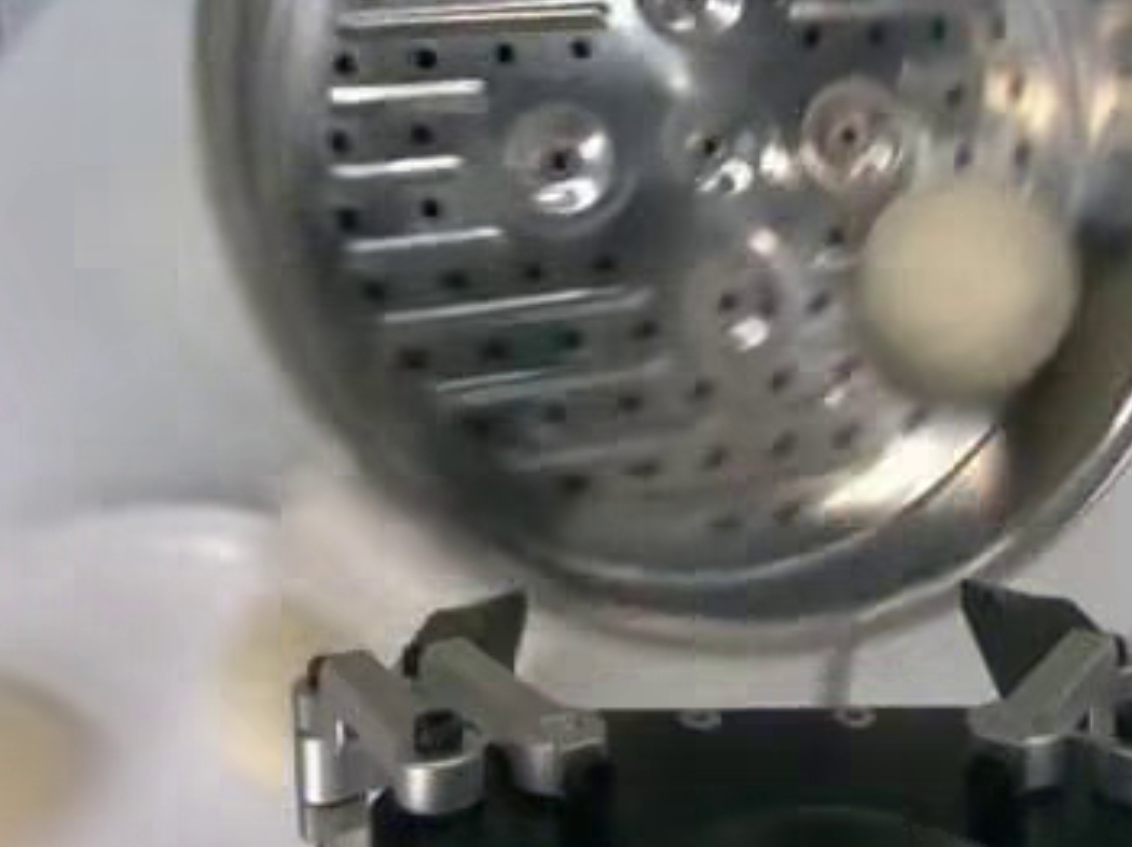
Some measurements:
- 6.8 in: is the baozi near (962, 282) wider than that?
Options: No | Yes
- No
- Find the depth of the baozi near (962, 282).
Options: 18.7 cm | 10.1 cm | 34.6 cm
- 34.6 cm
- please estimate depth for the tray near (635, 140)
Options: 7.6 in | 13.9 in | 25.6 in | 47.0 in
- 13.9 in
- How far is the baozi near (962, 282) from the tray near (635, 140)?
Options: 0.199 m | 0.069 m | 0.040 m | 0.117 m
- 0.117 m
